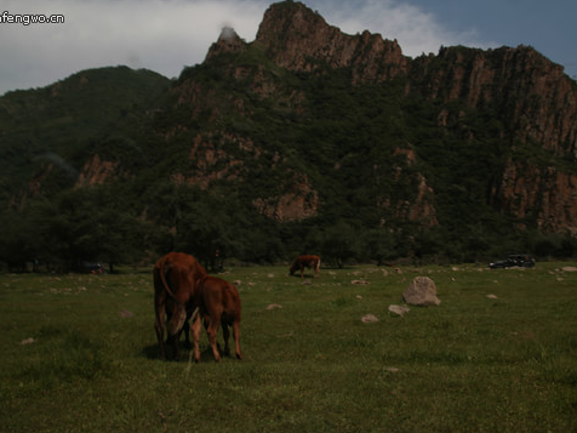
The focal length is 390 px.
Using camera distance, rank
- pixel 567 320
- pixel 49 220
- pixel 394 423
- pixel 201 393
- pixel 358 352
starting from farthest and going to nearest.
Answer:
pixel 49 220
pixel 567 320
pixel 358 352
pixel 201 393
pixel 394 423

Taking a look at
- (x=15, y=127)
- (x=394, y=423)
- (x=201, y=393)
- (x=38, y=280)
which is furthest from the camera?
(x=15, y=127)

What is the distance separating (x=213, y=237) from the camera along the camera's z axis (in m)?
41.1

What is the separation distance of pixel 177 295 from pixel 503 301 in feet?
37.4

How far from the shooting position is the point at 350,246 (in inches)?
1900

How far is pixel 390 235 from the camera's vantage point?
64272 millimetres

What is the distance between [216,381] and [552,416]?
4.37 meters

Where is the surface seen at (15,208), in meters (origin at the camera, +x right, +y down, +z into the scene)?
(-37.88, -1.09, 57.91)

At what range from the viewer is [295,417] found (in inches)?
174

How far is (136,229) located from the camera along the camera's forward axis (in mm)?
44644

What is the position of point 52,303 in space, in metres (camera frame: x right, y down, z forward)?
(-9.04, 3.39, 15.84)

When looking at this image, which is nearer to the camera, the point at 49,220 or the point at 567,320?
the point at 567,320

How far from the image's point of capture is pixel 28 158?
2514 inches

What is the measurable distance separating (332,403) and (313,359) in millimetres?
2325

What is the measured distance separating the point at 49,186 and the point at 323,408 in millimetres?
91490

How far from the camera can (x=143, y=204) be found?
263 feet

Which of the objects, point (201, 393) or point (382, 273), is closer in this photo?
point (201, 393)

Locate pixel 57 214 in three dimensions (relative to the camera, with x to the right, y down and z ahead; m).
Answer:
(-21.69, -0.17, 38.95)

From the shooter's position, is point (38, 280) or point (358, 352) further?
point (38, 280)

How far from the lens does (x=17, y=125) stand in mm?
55181

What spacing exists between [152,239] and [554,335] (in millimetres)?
42385

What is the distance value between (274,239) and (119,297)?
57.0 meters

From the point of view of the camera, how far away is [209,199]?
50541mm
